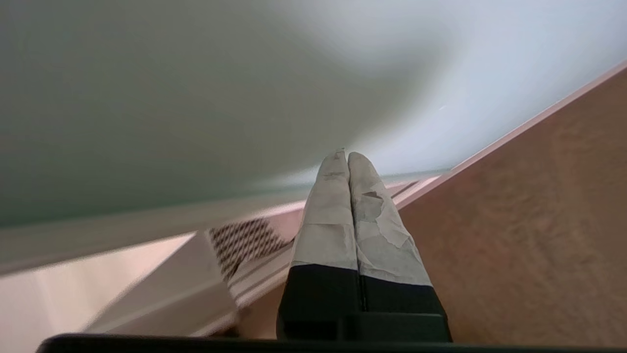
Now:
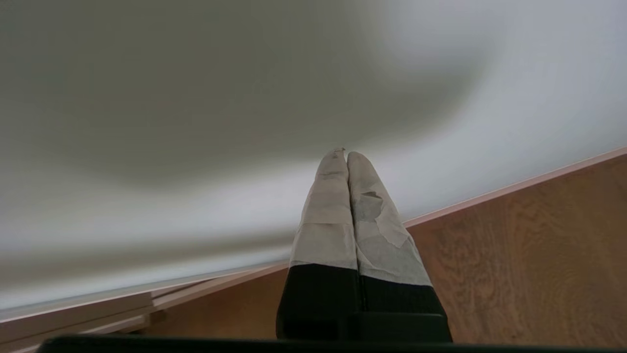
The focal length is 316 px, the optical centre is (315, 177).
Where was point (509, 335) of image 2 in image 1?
[578, 261]
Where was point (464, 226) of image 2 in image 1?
[505, 164]
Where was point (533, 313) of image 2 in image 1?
[601, 234]
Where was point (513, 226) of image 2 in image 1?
[558, 151]
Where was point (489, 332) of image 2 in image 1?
[556, 263]
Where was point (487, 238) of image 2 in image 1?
[532, 170]
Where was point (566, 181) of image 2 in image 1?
[610, 86]
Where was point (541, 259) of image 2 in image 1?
[598, 176]
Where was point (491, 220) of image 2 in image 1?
[532, 150]
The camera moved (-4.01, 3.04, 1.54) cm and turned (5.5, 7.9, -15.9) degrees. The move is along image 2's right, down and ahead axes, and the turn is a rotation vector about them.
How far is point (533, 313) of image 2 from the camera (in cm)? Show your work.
Match in image 1: (601, 234)
Lens distortion: small
Without the rotation = (601, 234) rotated by (-5.5, -7.9, 15.9) degrees = (510, 324)
Disparity in x = 510 - 533 = -23 px
Pixels from centre = 510 - 315 = 195 px
Depth = (focal length * move right - pixels from centre * move ahead) / disparity = (316 * (-4.01) - 195 * 1.54) / (-23) = (-1267.16 - 300.3) / (-23) = -1567.46 / (-23) = 68.2 cm
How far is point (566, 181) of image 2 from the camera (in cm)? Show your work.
Match in image 1: (610, 86)
Lens distortion: too large to triangulate
Depth by eye: about 71.4 cm
